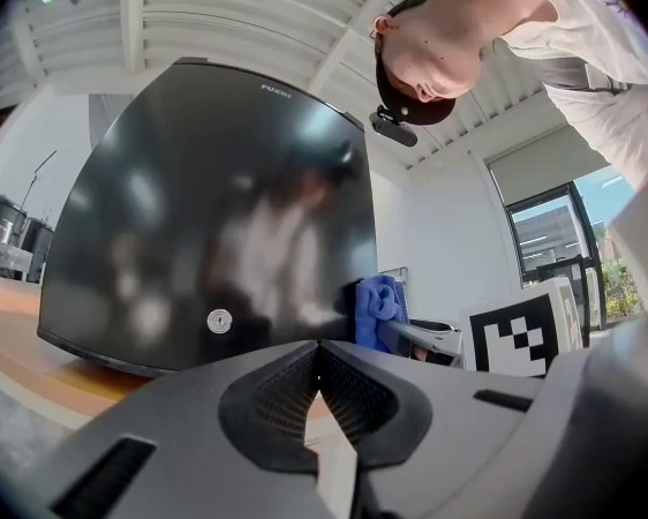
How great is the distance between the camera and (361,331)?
0.650 feet

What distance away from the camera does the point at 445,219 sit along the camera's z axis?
6.806 ft

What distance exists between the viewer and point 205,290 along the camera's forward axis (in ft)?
0.456

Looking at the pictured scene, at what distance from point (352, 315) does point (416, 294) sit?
2.495m

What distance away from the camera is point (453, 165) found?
1.947 m

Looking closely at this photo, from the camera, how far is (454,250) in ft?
6.429

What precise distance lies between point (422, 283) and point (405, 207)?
123.1 cm

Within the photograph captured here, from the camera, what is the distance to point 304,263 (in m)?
0.199

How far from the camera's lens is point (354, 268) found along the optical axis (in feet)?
0.789

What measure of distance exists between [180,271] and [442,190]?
2.861m

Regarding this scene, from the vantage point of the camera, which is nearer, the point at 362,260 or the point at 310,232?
the point at 310,232

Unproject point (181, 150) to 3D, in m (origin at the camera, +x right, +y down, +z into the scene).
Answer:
(-0.155, -0.119, 0.138)

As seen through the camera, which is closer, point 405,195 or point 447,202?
point 447,202

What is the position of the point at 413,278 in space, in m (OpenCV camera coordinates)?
(1.306, 0.281, 2.393)

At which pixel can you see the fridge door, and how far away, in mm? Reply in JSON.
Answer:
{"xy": [204, 195], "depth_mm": 148}

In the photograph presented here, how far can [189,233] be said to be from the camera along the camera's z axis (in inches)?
5.38

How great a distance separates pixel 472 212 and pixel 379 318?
8.214 feet

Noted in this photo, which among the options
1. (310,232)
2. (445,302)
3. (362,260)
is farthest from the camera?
(445,302)

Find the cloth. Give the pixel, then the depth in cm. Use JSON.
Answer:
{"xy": [379, 306], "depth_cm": 19.3}
